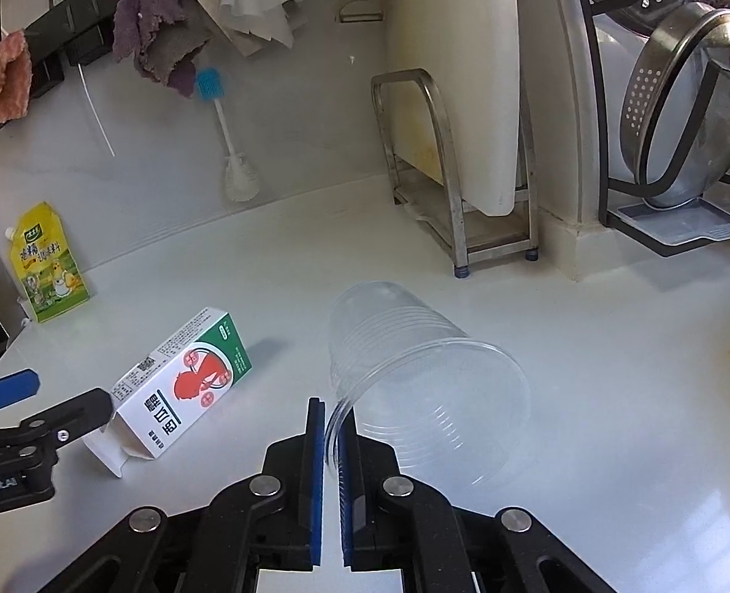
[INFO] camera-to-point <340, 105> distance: 425 mm
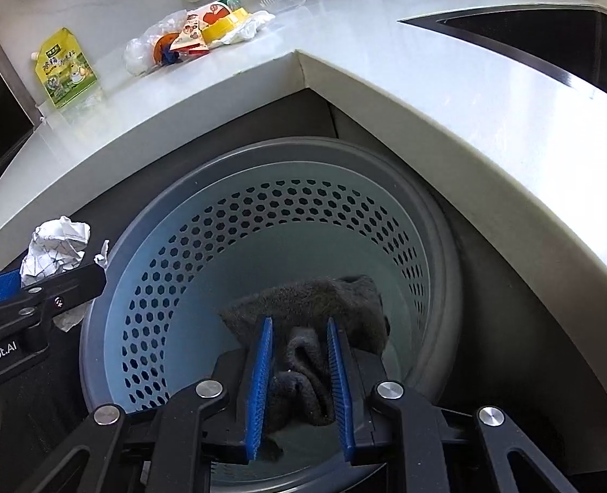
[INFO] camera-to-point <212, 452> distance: 63 mm
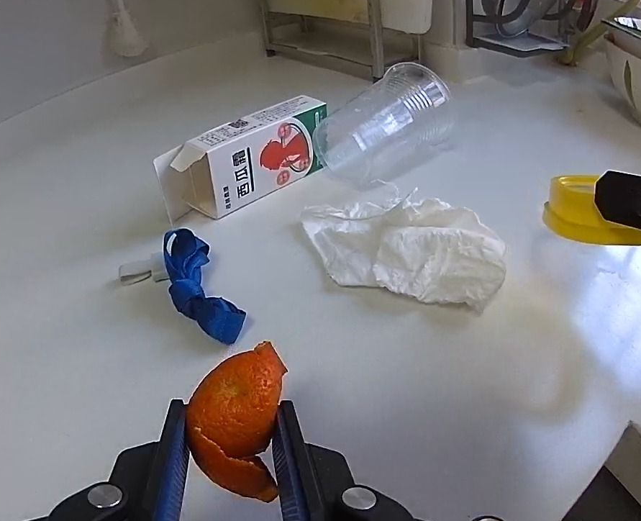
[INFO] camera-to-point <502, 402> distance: 171 mm
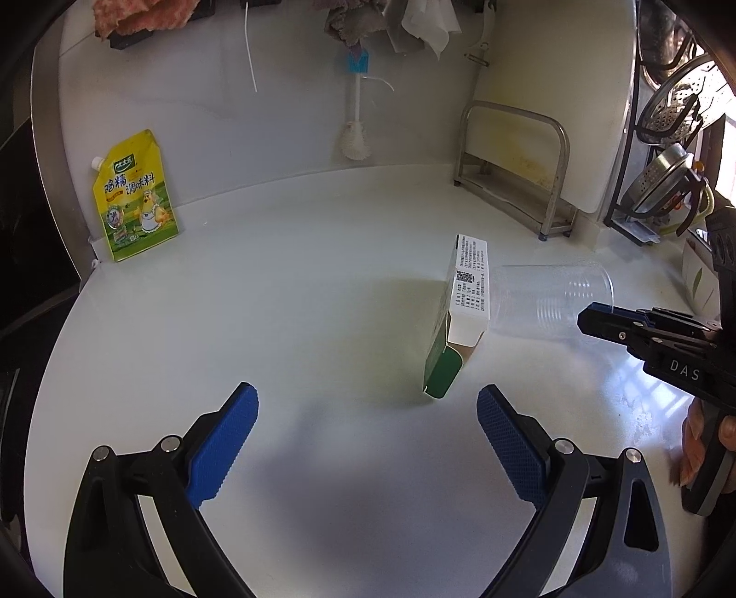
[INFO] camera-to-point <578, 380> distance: 169 mm
